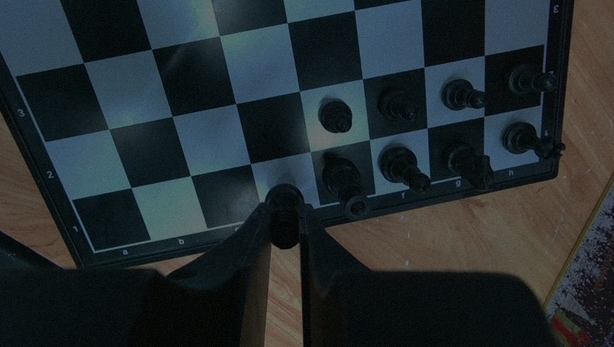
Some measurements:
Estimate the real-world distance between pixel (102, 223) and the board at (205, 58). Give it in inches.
The segment joining pixel (102, 223) and the board at (205, 58) has a length of 4.1 inches.
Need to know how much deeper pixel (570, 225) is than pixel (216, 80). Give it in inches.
The camera's distance to pixel (570, 225) is greater than its distance to pixel (216, 80) by 2.9 inches.
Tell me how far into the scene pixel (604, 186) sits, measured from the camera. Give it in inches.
Relative to the camera, pixel (604, 186) sits at a depth of 8.8 inches.
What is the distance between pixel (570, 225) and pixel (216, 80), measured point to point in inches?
The distance of pixel (570, 225) from pixel (216, 80) is about 9.7 inches.
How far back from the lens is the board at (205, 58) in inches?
Looking through the camera, the board at (205, 58) is about 6.1 inches away.
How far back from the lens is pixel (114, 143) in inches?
Looking through the camera, pixel (114, 143) is about 6.4 inches away.
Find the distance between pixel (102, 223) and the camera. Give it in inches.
The distance between the lens and pixel (102, 223) is 7.0 inches.
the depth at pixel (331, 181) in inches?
Seen from the camera, pixel (331, 181) lies at a depth of 6.9 inches.
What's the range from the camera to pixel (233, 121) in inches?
The distance from the camera to pixel (233, 121) comes out to 6.5 inches.
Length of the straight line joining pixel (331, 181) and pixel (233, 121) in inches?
A string stretched from pixel (331, 181) to pixel (233, 121) would measure 2.3 inches.
